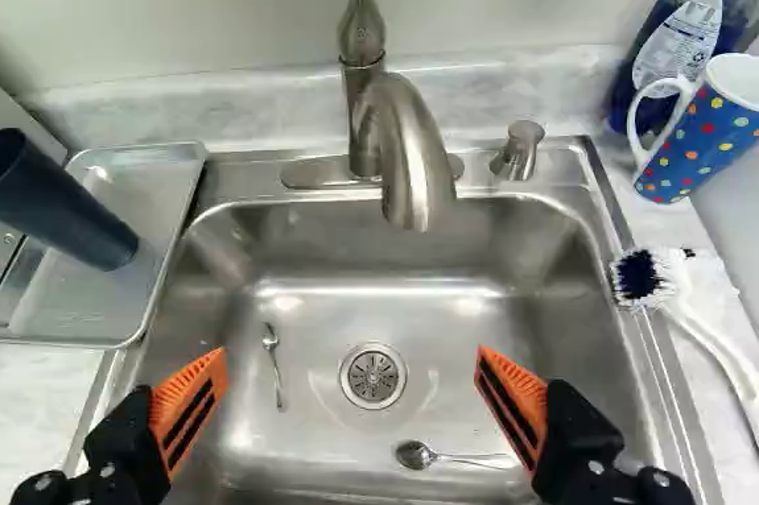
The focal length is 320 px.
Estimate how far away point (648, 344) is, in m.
0.319
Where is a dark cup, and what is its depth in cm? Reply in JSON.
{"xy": [3, 177], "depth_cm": 27.8}
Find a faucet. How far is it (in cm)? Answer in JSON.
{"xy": [396, 145], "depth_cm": 20.6}
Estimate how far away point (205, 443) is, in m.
0.466
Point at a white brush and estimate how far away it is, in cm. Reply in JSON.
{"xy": [648, 277], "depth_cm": 30.3}
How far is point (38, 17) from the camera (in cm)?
38.2
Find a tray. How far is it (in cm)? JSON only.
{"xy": [53, 299], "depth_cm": 41.8}
